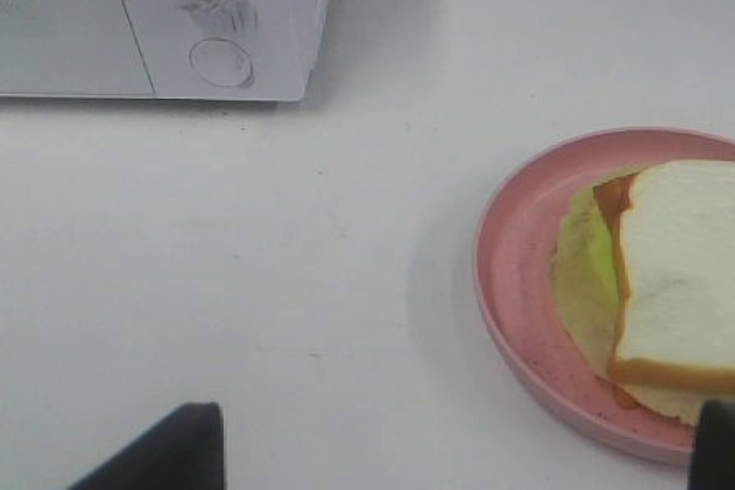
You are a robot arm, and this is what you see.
the sandwich at (x=725, y=290) lateral offset from jaws: Right by 13 cm
the round pink plate at (x=500, y=272) lateral position vs fingertips: Right by 3 cm
distance from camera to the sandwich at (x=725, y=290): 38 cm
approach-axis distance from the gripper tips to the round pink plate at (x=500, y=272): 31 cm
